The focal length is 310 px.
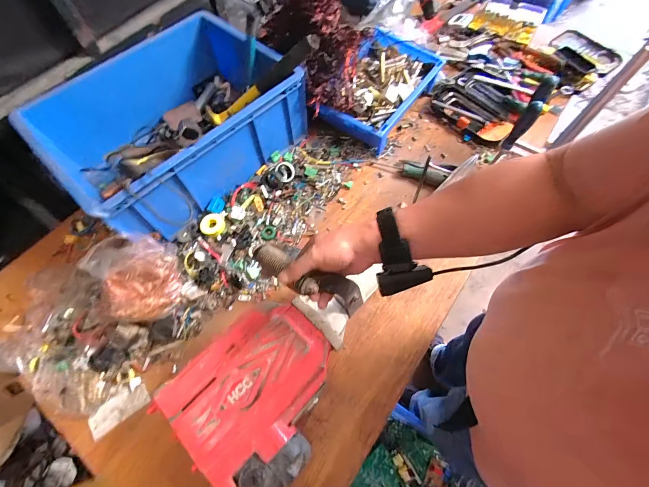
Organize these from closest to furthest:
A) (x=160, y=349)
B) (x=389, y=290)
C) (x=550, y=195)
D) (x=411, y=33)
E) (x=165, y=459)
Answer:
(x=550, y=195)
(x=389, y=290)
(x=165, y=459)
(x=160, y=349)
(x=411, y=33)

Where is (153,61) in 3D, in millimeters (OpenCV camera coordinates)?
(-413, -437, 738)

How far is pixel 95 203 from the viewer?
490 millimetres

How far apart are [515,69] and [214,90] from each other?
0.831 m

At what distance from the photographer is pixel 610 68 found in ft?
2.820

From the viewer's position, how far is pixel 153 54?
0.728 meters

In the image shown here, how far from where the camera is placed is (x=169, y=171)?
0.543 metres

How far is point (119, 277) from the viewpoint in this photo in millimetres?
541

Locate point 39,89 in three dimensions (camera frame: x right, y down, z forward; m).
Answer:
(-0.603, -0.326, 0.649)

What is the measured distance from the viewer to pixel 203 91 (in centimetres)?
84.1

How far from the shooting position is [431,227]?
1.168 ft

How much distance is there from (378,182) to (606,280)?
0.542 meters

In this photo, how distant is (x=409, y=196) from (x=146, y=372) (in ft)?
2.127

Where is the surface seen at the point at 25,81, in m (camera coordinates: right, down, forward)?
(-0.616, -0.333, 0.632)

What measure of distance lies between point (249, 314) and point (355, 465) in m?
0.302

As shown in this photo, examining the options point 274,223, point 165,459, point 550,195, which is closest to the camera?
point 550,195

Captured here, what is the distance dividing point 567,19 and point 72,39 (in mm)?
2769

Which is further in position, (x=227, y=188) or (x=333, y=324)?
(x=227, y=188)

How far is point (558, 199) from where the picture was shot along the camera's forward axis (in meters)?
0.305

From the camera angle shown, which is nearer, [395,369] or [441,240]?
[441,240]

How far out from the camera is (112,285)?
21.15 inches

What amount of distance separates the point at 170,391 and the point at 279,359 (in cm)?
16.1

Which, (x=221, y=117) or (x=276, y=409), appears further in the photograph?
(x=221, y=117)
